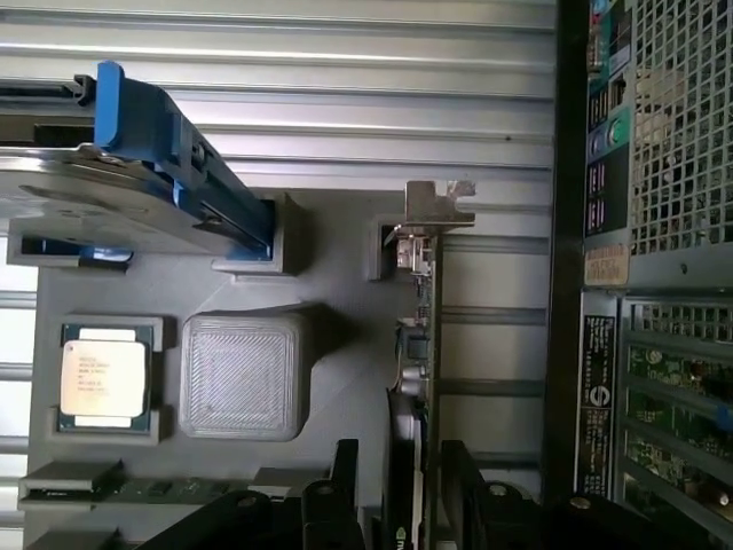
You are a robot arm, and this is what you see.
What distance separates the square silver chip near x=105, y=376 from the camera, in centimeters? 22.5 centimeters.
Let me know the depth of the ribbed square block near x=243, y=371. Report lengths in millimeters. 101 millimeters.
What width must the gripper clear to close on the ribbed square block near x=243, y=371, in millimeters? 29 millimeters.
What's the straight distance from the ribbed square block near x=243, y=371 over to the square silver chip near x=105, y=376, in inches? 6.4 inches.
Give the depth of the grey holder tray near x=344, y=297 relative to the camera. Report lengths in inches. 9.6 inches.
